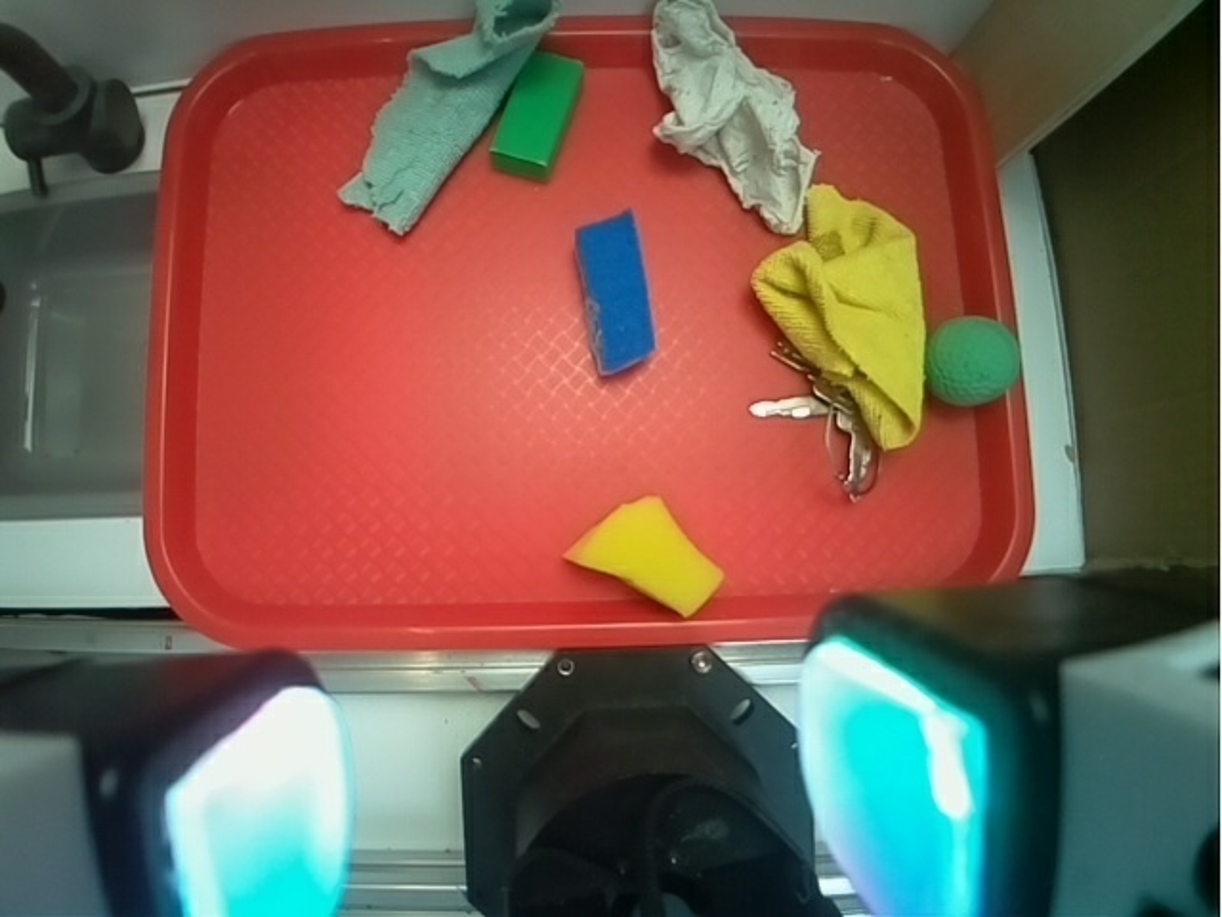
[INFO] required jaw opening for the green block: 1.2 inches.
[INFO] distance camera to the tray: 11.2 inches.
